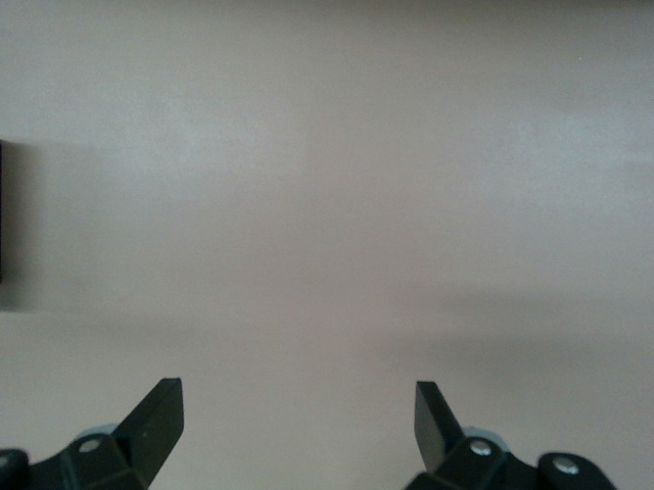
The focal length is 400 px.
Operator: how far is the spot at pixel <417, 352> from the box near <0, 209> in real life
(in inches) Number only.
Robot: 25.8
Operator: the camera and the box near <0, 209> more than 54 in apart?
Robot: No.
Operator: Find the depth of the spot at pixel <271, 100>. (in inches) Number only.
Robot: 21.7
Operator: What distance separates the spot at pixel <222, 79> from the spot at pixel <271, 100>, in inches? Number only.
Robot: 2.9
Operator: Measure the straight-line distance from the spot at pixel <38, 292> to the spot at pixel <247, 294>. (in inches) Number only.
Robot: 12.7
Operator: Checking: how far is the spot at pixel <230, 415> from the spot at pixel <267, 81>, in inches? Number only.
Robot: 19.8
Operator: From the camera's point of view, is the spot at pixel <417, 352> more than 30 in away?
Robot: No.
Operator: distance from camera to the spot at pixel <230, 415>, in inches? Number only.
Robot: 24.1
